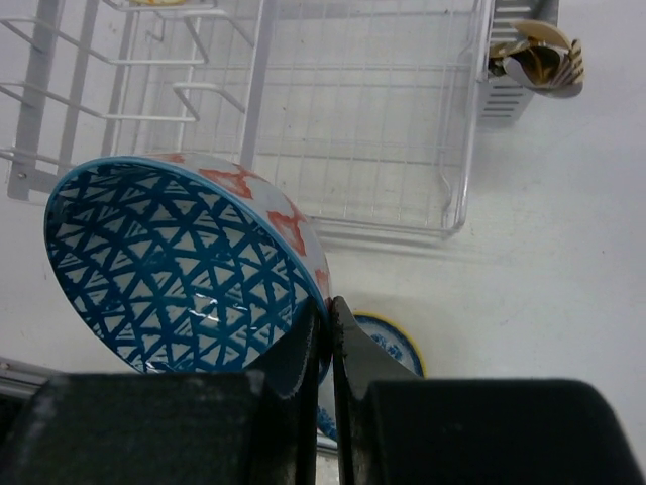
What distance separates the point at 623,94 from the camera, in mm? ~394 mm.
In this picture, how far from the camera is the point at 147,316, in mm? ~182 mm.
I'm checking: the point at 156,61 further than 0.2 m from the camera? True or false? True.
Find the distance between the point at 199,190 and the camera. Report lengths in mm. ~164 mm.
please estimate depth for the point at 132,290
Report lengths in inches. ~7.0 in.
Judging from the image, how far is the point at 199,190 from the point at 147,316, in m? ~0.066 m.
